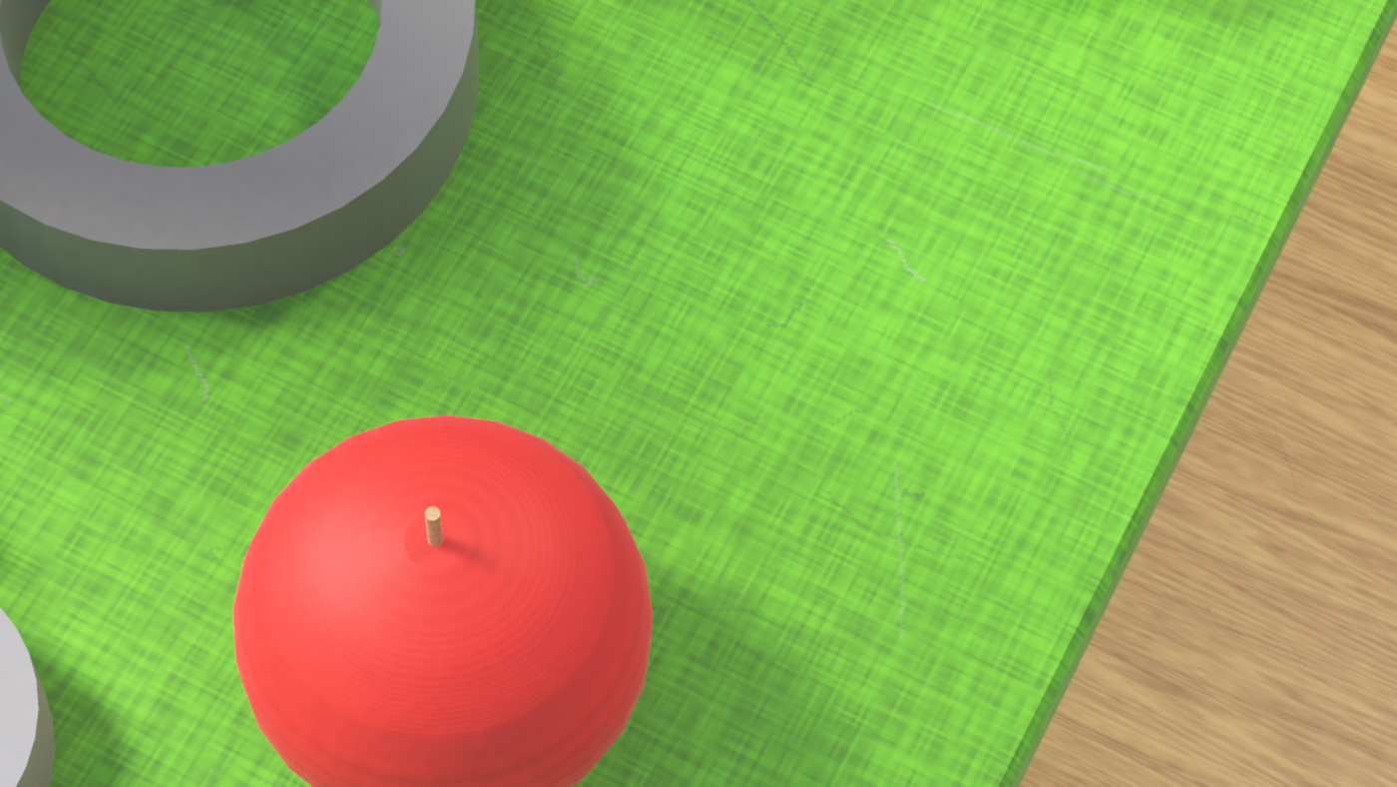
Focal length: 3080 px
Question: Who's closer to the camera, the surface at (412, 6) or the surface at (1232, 552)?
Answer: The surface at (412, 6), I think.

Question: Kindly provide the distance between the surface at (505, 480) and the surface at (1051, 417).
Answer: They're about 131 mm apart.

Question: I'm trying to figure out if the surface at (505, 480) or the surface at (1051, 417) is closer to the camera. Which?
Answer: The surface at (505, 480) sits closer.

Question: At what distance from the camera does the surface at (900, 191) appear?
Answer: 627 mm, roughly.

Question: What's the distance to the surface at (148, 478) from the camera position?
Answer: The surface at (148, 478) sits about 591 mm away.

Question: Q: distance between the surface at (1093, 689) and the surface at (148, 478)?
Answer: I get 815 mm.

Question: What depth would a depth sensor at the camera report for the surface at (1093, 689)?
Answer: About 1348 mm.

